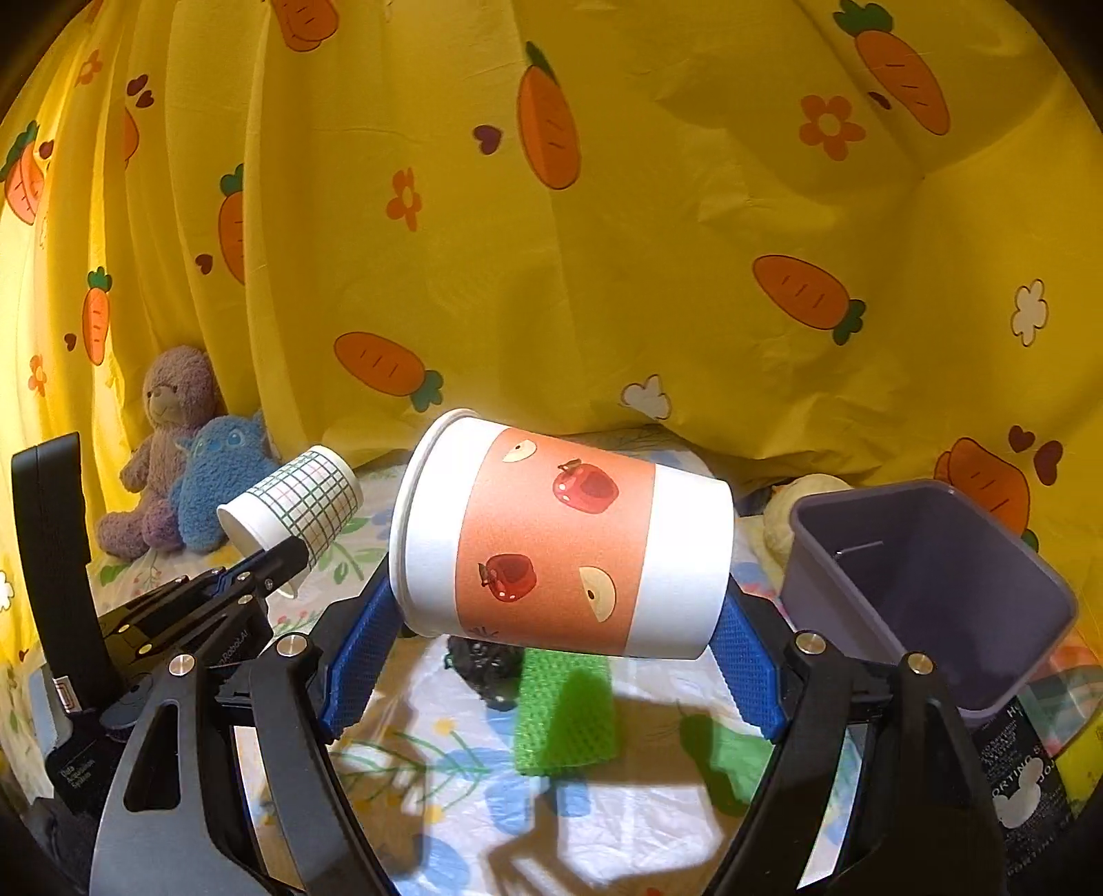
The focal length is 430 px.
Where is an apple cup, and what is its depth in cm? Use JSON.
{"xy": [526, 540], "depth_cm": 9.0}
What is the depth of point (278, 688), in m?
0.06
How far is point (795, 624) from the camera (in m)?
0.27
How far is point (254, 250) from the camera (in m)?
0.37
